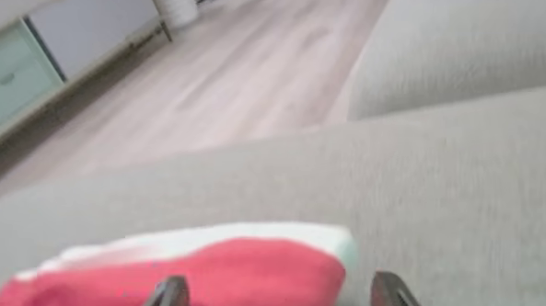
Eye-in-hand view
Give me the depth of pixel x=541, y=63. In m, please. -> The depth is 0.414 m.
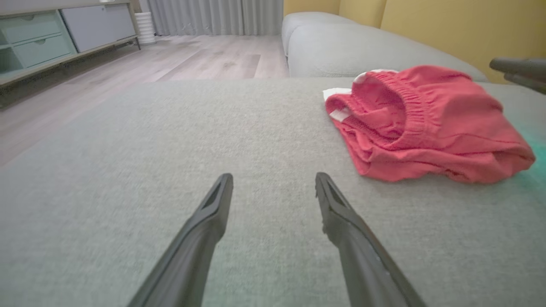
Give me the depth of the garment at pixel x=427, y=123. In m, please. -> The depth is 0.169 m.
